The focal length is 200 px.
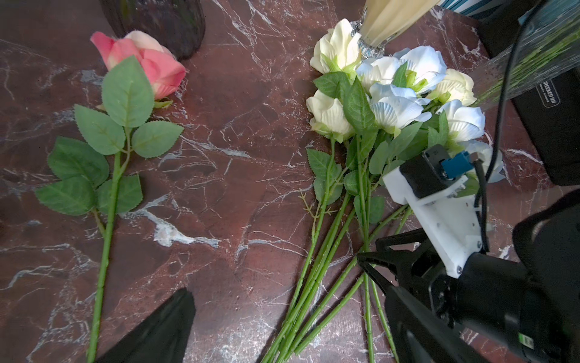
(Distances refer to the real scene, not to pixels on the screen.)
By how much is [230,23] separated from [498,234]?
56.4cm

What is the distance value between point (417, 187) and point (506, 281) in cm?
8.0

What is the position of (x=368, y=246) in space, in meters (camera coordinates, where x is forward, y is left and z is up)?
(0.269, -0.104, -0.082)

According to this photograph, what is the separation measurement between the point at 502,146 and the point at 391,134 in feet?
1.197

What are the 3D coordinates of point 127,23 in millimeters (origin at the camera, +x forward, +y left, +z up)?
(222, 178, 161)

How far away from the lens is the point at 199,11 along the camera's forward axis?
0.256m

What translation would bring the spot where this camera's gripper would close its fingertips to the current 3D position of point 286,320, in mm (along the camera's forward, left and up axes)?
(132, 3, -96)

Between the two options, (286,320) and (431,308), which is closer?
(431,308)

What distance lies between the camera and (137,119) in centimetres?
21.0

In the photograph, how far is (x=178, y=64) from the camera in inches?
8.44

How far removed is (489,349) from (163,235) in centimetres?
48.7

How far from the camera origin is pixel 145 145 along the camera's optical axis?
22.0cm

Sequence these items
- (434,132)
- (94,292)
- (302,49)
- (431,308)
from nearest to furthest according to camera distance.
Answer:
(431,308), (94,292), (434,132), (302,49)

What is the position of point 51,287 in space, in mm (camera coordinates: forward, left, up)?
(181, 213, -89)

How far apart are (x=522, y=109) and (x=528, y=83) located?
7.88 inches

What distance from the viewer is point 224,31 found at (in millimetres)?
290

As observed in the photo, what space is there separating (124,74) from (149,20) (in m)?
0.076

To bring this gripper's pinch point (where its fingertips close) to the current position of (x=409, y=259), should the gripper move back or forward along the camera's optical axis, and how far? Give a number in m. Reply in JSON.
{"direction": "forward", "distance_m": 0.084}

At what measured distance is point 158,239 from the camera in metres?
0.214

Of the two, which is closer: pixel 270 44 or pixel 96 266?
pixel 96 266

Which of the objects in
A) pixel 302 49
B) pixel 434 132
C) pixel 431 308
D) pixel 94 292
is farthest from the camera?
pixel 302 49

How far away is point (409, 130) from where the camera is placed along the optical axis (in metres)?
0.270

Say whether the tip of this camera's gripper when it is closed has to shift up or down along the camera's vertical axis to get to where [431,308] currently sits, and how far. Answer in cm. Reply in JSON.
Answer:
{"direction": "down", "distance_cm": 3.9}

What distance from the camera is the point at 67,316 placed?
0.181 meters

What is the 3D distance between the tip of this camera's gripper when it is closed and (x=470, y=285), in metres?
0.151

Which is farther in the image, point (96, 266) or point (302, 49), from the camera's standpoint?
point (302, 49)

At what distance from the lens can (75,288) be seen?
0.610ft
